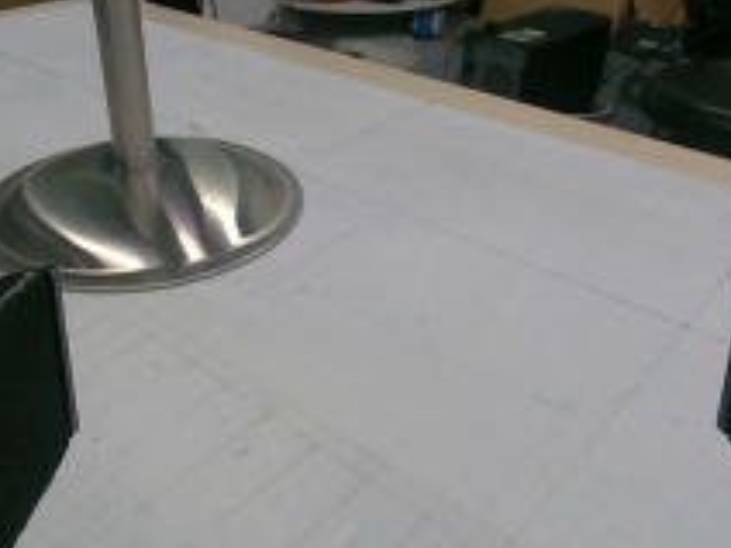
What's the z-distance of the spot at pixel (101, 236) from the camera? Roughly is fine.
About 0.30 m.
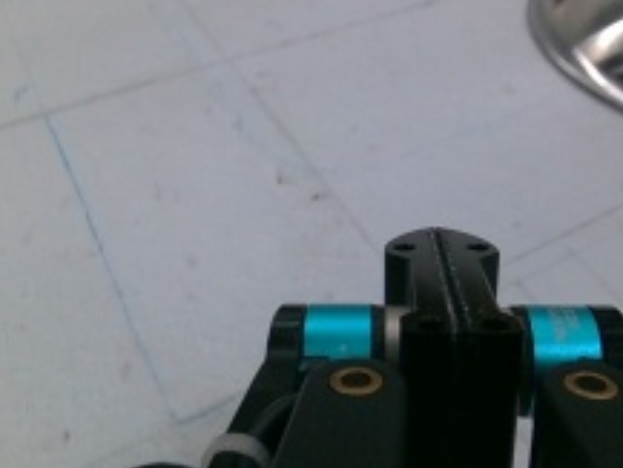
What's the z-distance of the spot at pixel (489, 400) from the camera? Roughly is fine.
About 0.08 m.
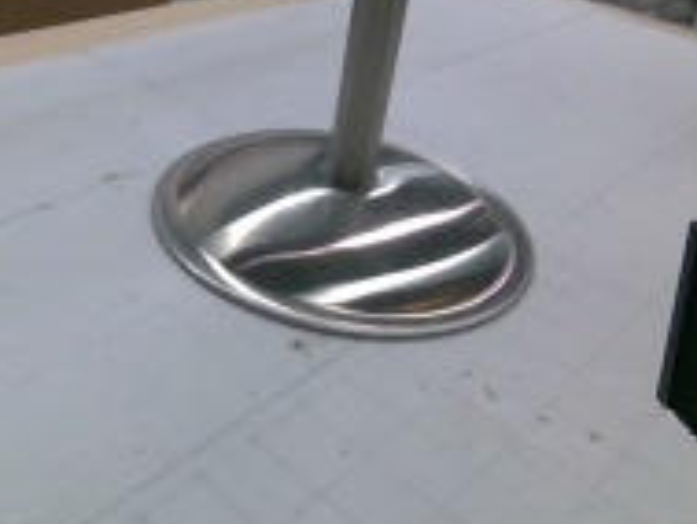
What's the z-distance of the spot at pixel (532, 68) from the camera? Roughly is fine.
About 0.53 m.
